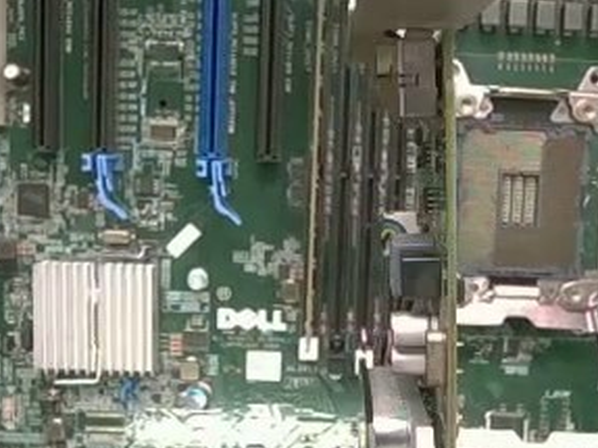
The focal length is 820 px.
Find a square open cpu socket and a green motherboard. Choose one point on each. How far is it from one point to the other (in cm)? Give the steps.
Square open cpu socket: pixel (519, 198), depth ≈ 31.5 cm
Green motherboard: pixel (230, 419), depth ≈ 31.8 cm
Difference in the image plane ≈ 14.1 cm
Depth difference = 31.8 - 31.5 = 0.3 cm
Straight-line distance = √(difference in the image plane² + depth difference²) = √(14.1² + 0.3²) = 14.1 cm
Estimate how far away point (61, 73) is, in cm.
30.1
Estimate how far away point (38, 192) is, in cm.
30.5
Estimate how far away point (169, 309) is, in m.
0.313
